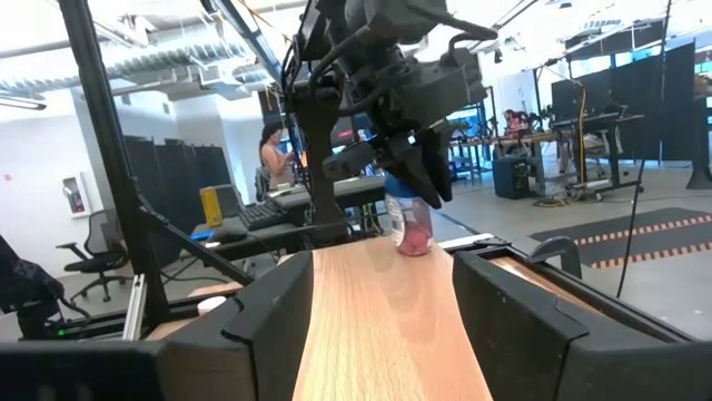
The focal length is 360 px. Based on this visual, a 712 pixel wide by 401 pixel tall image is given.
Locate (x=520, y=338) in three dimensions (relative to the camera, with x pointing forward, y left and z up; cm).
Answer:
(7.2, -3.4, -2.7)

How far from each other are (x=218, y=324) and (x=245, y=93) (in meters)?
5.41

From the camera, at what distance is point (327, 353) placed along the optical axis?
0.23 meters

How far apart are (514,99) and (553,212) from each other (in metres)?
2.04

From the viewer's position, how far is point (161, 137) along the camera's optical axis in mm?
4662

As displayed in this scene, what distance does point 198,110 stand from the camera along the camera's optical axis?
4.88 meters

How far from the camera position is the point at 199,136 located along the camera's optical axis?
4.90 metres

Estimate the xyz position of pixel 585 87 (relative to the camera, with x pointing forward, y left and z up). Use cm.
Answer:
(407.5, -265.6, 131.3)

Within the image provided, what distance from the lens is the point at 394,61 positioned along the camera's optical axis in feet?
1.07

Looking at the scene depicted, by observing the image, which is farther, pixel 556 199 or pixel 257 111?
pixel 257 111

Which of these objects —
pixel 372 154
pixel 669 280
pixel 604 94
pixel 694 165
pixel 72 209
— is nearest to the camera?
pixel 372 154

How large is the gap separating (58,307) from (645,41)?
19.569 feet

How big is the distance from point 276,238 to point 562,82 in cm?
447.8

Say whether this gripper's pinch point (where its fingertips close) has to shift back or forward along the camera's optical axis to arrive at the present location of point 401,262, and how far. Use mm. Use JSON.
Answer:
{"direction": "forward", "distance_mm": 271}

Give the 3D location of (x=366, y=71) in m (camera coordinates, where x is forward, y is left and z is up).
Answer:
(0.335, -0.013, 0.122)

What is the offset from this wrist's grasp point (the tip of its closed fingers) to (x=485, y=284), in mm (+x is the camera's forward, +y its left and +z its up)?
(-23, -21, -1)

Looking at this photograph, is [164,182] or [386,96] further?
[164,182]

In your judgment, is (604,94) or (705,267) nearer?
(705,267)

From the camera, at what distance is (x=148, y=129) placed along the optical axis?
4552 mm

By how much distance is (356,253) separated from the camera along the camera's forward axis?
0.45 metres

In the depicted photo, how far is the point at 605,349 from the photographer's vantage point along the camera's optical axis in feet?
0.18

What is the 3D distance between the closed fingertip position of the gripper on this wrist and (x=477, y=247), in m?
0.68

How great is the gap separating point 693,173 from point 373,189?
13.018ft

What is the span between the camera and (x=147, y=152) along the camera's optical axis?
421.1 centimetres

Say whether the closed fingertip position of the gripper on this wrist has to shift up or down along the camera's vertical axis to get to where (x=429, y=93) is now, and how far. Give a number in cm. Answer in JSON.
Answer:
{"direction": "up", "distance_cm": 11.2}

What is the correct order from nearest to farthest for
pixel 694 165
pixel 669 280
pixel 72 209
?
pixel 669 280
pixel 694 165
pixel 72 209

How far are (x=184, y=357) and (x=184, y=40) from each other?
4.76 m
